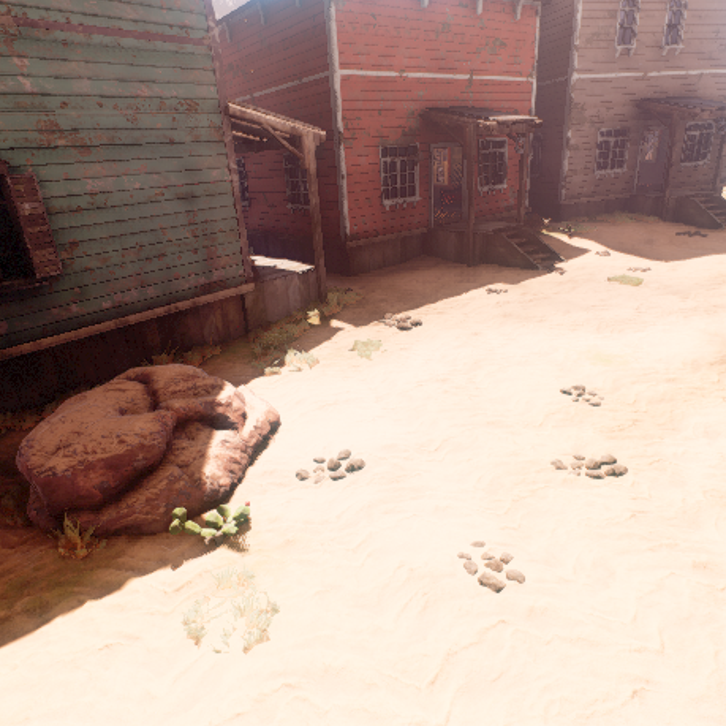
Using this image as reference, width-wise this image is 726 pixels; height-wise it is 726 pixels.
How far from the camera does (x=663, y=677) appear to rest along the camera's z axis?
111 inches

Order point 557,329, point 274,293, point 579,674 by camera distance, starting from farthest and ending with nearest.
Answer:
1. point 274,293
2. point 557,329
3. point 579,674

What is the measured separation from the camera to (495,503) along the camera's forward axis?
4729 mm

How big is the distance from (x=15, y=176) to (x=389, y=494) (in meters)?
6.33

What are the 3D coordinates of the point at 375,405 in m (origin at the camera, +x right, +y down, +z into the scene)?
(0.16, 0.59, 6.94)

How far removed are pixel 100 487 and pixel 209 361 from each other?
463 cm

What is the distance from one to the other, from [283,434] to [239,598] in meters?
2.91

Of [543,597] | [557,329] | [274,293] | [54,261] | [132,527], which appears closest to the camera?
[543,597]

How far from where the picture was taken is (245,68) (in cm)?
1503

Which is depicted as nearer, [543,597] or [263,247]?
[543,597]

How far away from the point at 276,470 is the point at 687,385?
18.3 feet

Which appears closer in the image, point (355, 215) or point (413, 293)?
point (413, 293)

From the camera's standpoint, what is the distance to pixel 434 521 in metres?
4.48

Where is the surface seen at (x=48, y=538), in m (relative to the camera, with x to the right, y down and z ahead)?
(-2.95, 1.65, 4.65)

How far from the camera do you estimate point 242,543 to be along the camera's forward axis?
4.31 meters

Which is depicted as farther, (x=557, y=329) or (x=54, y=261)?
(x=557, y=329)

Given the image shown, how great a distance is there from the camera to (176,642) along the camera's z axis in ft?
10.6

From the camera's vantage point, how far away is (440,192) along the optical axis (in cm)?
1895

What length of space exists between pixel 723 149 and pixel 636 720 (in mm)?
21313

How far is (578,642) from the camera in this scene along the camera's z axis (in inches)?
122

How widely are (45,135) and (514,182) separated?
14469mm

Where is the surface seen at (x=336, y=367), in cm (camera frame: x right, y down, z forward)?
(-45, 8, 827)

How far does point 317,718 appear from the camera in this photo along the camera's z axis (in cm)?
266
